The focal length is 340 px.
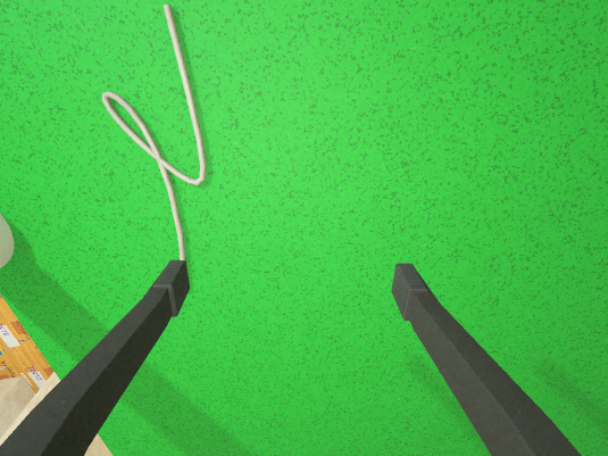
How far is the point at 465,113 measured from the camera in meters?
0.274

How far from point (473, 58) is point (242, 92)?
17.0 centimetres

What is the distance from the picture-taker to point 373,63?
10.11 inches

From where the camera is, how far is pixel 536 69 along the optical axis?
263 millimetres

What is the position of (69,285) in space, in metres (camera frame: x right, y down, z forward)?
(-0.236, 0.058, 0.332)

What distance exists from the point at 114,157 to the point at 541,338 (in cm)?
45.1

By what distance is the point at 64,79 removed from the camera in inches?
9.99

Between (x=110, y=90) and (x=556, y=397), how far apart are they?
1.814 feet

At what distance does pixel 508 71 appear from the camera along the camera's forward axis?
0.861ft

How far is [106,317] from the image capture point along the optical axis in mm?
350

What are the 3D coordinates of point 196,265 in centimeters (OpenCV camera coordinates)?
(-10.5, 3.6, 32.5)

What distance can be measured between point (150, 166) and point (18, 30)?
0.127 meters

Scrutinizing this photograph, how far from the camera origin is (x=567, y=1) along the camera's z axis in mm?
245

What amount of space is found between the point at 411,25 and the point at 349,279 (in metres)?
0.213

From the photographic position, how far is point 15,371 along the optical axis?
164.4 cm

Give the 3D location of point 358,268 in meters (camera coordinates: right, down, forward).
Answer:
(0.051, 0.039, 0.331)

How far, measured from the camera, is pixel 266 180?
292 mm
